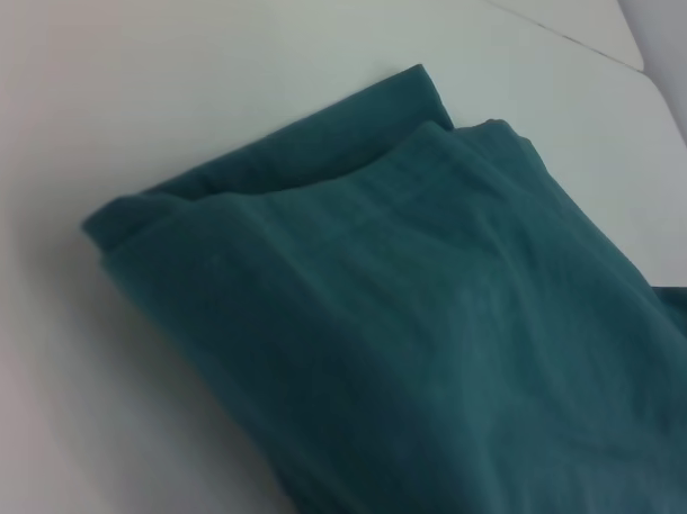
Estimate the true distance between the point at [32, 224] and the point at [640, 172]. Use centimetres.
46.6 cm
depth from camera for the point at [150, 442]
Use centimetres.
17.7 cm
What's the z-distance of the point at [73, 61] from the camera, in centimetres?
21.0 cm
How much more remote from the camera is the point at [238, 187] than the point at [32, 224], in centimetres?
5.4 cm
Compute the depth of the point at [640, 172] in camera coordinates. Use centimetres.
52.8 cm
Which would the camera see as farther away: the point at [230, 126] or the point at [398, 15]?
the point at [398, 15]
Please compute the straight-line distance between the point at [238, 187] and the point at [398, 15]. Use centimetres.
17.7 cm
Tell me how far it is between the point at [230, 126] and the point at [73, 61]. Use centimetres.
5.6 cm
